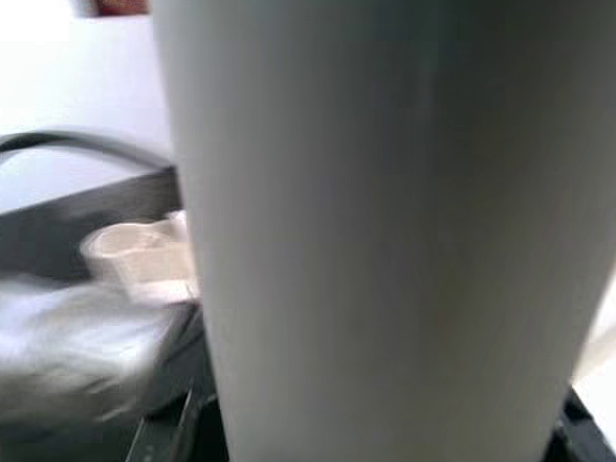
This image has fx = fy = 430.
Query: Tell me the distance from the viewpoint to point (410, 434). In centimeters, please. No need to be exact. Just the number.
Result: 6
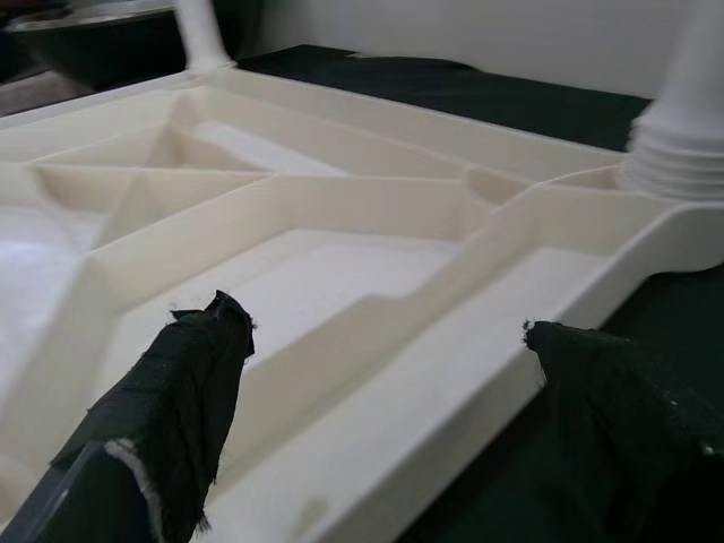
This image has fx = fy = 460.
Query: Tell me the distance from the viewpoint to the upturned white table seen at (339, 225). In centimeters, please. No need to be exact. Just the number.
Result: 25
